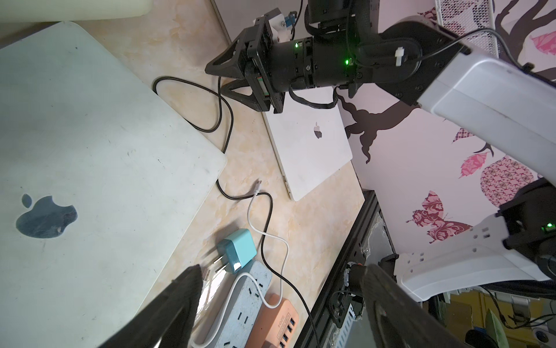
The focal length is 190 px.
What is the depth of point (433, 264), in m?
0.311
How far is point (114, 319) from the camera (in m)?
0.181
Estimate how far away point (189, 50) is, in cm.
29.3
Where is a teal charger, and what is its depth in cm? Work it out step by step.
Position in the image: (236, 247)
Edges: (225, 256), (254, 244)
Size in the image = √((254 − 225)² + (256 − 244)²) = 31 px
Actual size ≈ 4.4 cm
Distance = focal length × actual size / size in the image = 190 × 4.4 / 31 = 27.0 cm
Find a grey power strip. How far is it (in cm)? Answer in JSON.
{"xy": [246, 302], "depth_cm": 26.3}
